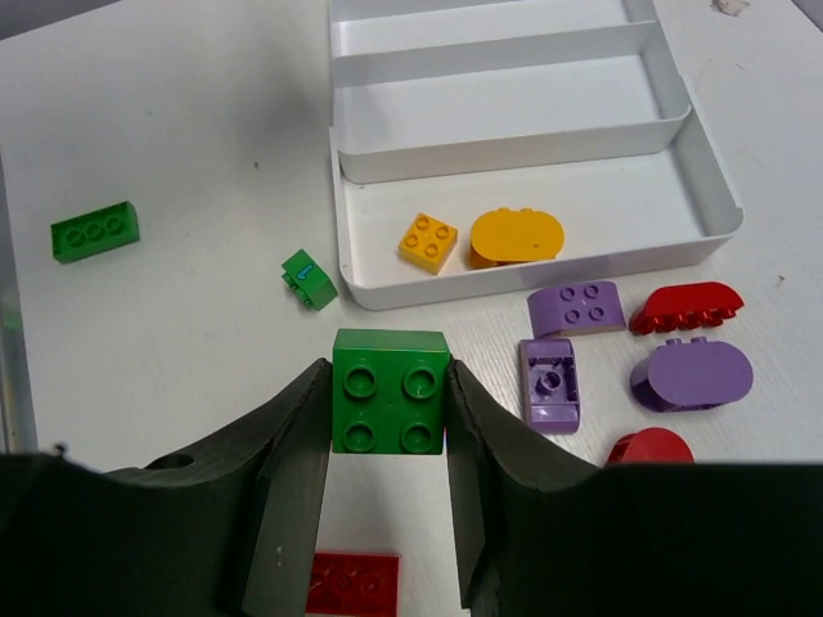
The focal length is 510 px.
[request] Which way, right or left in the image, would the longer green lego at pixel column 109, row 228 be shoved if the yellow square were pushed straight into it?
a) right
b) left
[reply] b
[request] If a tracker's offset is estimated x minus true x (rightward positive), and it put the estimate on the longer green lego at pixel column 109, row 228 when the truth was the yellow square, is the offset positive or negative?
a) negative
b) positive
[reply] a
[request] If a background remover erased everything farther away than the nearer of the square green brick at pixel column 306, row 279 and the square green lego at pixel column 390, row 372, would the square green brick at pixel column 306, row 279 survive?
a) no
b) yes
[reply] a
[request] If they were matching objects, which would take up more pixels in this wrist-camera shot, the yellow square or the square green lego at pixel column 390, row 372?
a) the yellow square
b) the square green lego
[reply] b
